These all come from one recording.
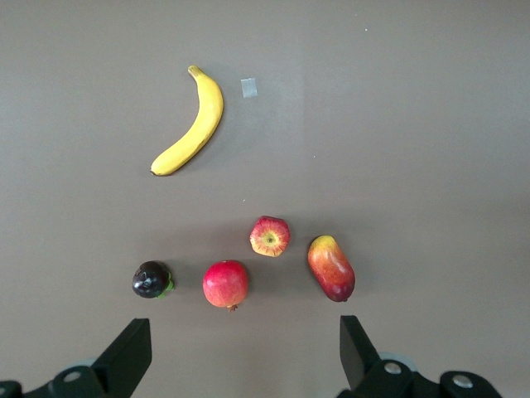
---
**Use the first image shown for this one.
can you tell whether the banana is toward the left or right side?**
Left.

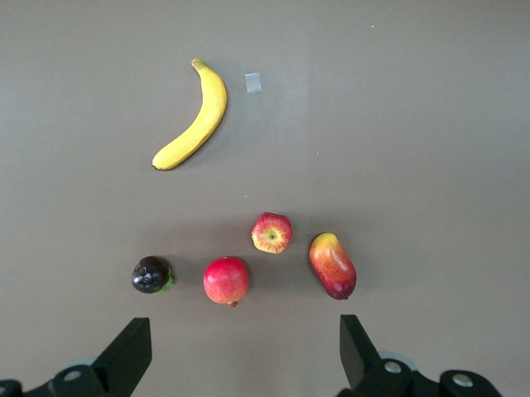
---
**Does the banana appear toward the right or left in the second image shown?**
Left.

